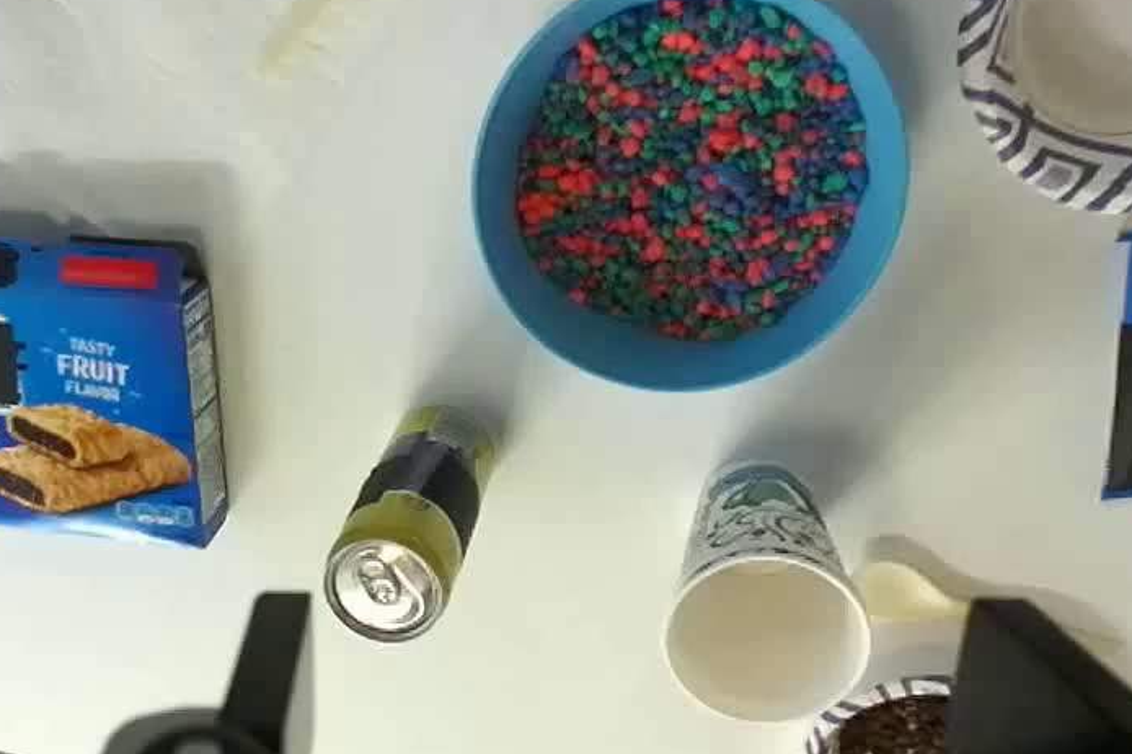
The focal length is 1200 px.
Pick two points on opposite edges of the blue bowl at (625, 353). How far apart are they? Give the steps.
Real span ~ 17.5 cm
Edge pixels: (475, 178), (907, 178)
Span in the image = 907 - 475 = 432 px
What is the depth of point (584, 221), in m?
0.54
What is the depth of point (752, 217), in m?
0.52
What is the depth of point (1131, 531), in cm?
58.9
